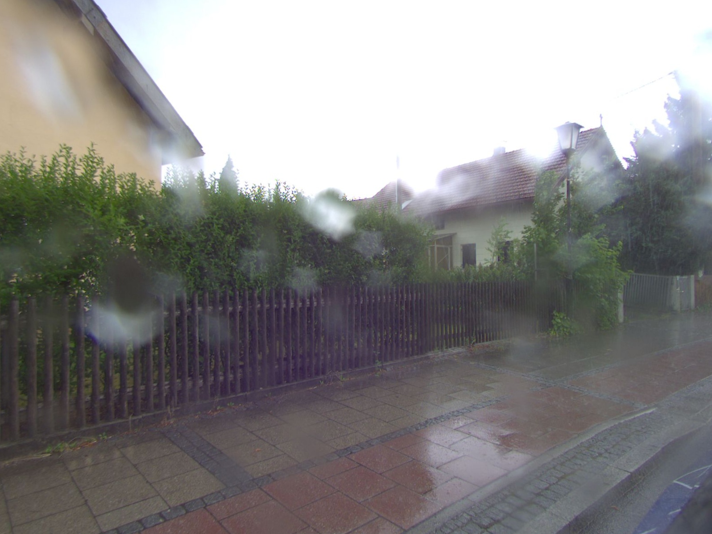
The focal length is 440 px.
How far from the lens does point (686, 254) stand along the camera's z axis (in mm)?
14434

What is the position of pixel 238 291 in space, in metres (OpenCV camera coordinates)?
(-1.16, 0.23, 4.31)

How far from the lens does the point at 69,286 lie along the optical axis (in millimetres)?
3577

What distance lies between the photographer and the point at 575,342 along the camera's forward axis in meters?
8.27

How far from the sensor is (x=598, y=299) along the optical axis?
9.92 meters

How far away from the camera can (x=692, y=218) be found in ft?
45.8

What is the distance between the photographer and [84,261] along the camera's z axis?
142 inches

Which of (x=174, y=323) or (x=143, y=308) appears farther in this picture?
(x=174, y=323)

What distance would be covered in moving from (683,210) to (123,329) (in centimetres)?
1580

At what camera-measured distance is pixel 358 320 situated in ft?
18.6

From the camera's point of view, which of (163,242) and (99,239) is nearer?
(99,239)

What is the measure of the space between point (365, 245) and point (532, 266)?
230 inches

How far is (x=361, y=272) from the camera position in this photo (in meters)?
5.87

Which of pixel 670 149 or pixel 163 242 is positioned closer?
pixel 163 242

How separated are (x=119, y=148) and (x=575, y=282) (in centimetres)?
952

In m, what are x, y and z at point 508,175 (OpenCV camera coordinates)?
(7.04, -4.12, 20.97)

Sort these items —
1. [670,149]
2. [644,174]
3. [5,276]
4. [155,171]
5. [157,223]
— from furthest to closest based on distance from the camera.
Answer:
[670,149], [644,174], [155,171], [157,223], [5,276]

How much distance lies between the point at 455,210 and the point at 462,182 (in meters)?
3.44

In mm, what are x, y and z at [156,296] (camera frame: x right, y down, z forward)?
(-1796, 260, 3889)

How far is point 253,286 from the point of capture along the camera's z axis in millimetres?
4739

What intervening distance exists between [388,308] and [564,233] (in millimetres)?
6139

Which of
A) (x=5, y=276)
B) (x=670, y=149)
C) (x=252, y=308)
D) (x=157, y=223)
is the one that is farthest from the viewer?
(x=670, y=149)

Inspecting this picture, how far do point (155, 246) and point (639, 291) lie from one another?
16.3 metres
